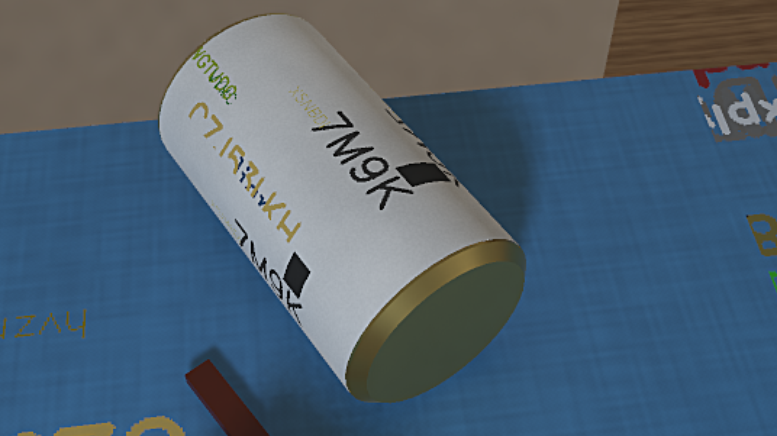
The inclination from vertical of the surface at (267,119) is 69°.
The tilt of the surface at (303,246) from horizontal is 50°.
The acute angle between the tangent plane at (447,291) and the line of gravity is 1°.
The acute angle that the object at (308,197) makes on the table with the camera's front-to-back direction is 35°.
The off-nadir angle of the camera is 36°.
